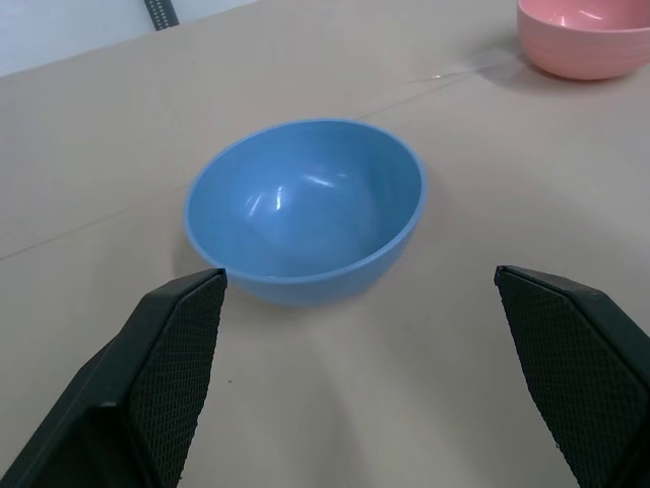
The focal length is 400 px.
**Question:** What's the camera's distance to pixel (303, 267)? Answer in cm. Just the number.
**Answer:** 25.1

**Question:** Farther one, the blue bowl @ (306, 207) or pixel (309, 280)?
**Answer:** blue bowl @ (306, 207)

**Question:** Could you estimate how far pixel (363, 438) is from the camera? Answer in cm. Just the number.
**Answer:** 18.4

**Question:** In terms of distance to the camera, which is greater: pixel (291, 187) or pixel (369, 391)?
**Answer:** pixel (291, 187)

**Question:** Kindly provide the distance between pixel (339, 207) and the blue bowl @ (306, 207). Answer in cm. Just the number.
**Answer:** 2.5

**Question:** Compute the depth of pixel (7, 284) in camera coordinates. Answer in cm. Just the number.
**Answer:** 29.5

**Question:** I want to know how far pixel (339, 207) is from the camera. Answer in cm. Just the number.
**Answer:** 27.3

